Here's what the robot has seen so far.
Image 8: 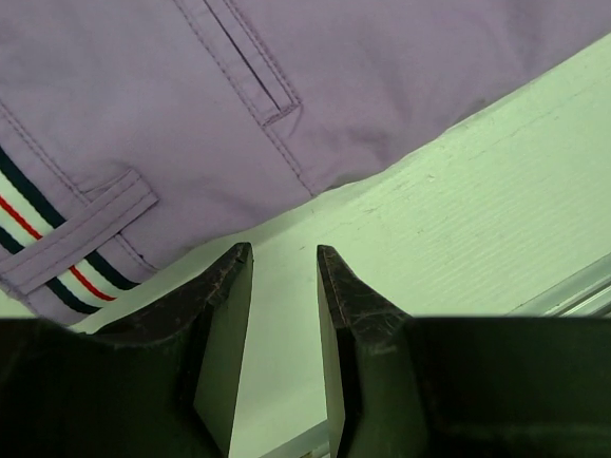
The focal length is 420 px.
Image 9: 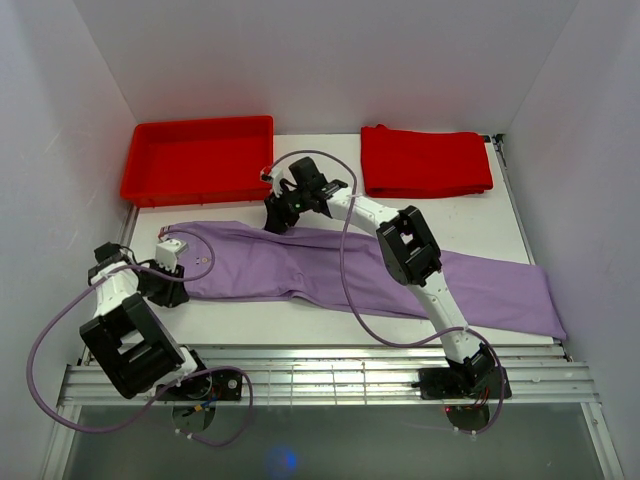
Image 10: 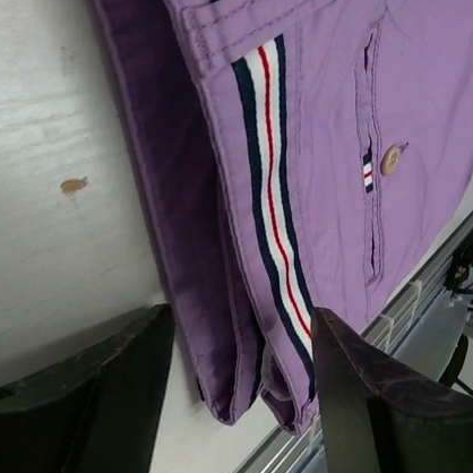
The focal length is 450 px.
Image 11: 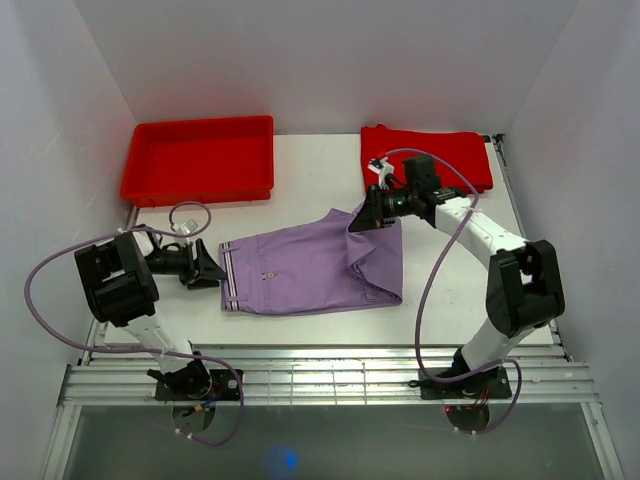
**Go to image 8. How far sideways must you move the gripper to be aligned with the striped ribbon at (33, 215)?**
8.7 cm left.

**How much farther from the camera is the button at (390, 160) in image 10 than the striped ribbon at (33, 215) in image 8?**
8.2 cm.

